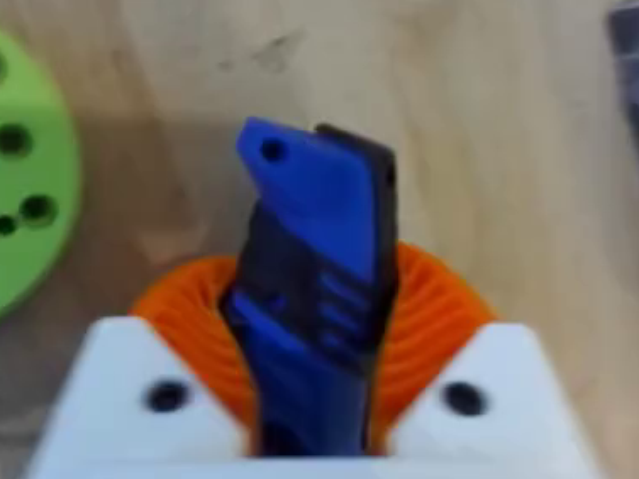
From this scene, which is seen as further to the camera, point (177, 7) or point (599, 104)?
point (599, 104)

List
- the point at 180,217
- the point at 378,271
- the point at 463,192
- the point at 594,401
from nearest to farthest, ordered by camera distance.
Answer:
the point at 378,271 < the point at 180,217 < the point at 463,192 < the point at 594,401

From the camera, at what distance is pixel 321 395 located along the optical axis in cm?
16.8

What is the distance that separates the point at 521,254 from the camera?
297 millimetres

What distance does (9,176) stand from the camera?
15.7 cm

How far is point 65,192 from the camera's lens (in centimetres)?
16.4

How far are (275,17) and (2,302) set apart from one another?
0.412ft

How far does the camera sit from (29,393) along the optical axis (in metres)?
0.189

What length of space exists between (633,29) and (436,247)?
14.5 cm

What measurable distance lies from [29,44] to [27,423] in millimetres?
114

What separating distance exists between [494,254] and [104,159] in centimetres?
17.9

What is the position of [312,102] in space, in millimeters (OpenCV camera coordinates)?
(-3, -50, 224)

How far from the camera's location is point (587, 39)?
0.973ft

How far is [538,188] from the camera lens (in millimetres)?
295

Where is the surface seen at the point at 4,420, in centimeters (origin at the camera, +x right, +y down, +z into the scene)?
(-9.6, 5.5, 18.6)

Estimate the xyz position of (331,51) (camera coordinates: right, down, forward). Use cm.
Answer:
(0.4, -6.9, 22.5)

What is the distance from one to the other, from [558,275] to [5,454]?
0.253 metres

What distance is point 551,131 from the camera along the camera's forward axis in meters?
0.294

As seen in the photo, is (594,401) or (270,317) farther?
(594,401)

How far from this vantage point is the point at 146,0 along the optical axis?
0.187 metres

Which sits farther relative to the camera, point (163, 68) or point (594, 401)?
point (594, 401)

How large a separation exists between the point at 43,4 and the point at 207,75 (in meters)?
0.053

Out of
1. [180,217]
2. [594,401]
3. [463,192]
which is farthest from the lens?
[594,401]
